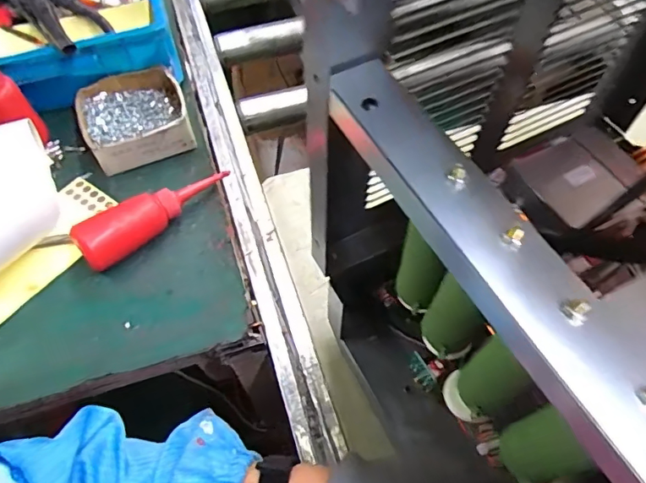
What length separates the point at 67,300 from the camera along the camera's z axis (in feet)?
1.521

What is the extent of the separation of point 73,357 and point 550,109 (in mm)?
459

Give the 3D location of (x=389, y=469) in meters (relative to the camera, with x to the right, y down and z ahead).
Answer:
(0.046, 0.157, 0.332)

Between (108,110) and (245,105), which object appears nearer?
(108,110)

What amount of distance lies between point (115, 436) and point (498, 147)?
1.229 feet

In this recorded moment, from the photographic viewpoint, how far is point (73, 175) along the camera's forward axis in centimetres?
54.8

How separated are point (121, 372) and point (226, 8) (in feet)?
2.092

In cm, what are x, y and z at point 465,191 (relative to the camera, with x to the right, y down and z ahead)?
(6.1, -2.2, 20.7)

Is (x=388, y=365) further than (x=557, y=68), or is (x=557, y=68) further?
(x=388, y=365)

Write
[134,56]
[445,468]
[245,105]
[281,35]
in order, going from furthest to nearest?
[281,35] → [245,105] → [134,56] → [445,468]

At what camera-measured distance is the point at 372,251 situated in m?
0.394

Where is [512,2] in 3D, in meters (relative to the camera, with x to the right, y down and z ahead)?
(0.108, -0.136, 0.274)

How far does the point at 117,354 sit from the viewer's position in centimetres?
42.8

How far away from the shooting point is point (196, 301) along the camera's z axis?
0.460 meters

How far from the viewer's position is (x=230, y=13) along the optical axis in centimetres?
80.8

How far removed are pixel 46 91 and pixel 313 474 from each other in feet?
1.693

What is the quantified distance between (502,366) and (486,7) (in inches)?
7.67

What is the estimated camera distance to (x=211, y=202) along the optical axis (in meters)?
0.519

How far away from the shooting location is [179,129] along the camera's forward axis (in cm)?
53.4

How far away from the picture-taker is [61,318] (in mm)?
453

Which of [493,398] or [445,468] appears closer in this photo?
[493,398]

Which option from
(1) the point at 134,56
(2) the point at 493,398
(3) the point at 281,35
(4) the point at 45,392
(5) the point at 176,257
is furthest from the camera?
(3) the point at 281,35

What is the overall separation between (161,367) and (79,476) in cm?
13.0
